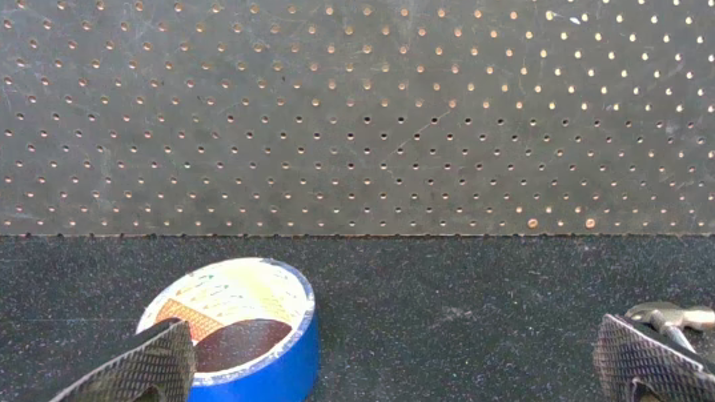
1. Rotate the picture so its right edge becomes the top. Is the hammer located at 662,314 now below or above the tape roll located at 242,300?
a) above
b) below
a) above
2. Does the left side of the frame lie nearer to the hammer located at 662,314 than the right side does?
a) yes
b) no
b) no
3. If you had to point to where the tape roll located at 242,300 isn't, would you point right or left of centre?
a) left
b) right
b) right
